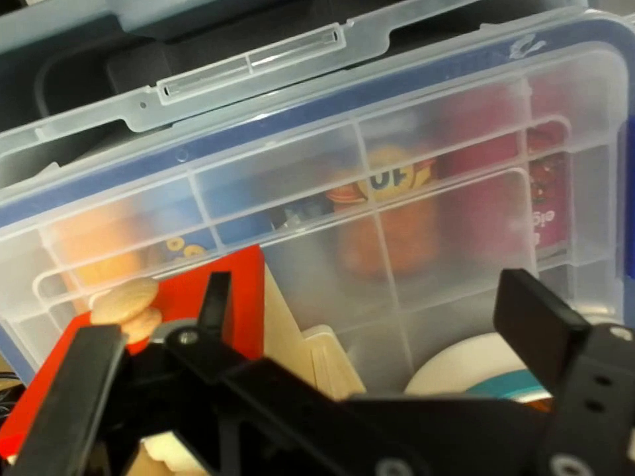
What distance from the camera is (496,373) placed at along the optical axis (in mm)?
278

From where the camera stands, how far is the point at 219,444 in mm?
99

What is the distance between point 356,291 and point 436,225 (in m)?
0.06

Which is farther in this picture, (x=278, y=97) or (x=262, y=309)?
(x=278, y=97)

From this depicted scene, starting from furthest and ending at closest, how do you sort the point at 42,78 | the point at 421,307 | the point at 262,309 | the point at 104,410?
the point at 42,78 → the point at 421,307 → the point at 262,309 → the point at 104,410

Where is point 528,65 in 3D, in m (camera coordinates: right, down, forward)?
(0.102, -0.084, 0.245)

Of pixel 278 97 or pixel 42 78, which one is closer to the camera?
pixel 278 97

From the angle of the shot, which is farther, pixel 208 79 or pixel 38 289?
pixel 208 79

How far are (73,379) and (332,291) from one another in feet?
0.66

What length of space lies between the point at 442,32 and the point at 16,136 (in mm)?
263

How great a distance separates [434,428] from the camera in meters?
0.09

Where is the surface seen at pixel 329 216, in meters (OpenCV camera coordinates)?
(0.006, -0.012, 0.267)

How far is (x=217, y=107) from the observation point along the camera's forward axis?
0.29 meters

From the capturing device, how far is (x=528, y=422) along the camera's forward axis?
0.310 feet

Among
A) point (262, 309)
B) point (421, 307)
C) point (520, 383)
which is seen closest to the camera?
point (262, 309)

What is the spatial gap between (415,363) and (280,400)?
0.817ft

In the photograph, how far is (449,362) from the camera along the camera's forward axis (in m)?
0.30

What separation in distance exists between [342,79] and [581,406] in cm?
19.3

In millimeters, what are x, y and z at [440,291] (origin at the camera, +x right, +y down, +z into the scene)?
(74, 32, 300)

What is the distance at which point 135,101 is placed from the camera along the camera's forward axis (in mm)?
284

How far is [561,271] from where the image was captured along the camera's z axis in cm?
30.5

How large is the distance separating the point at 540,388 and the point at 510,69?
163 millimetres

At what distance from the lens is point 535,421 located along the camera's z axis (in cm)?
9.4
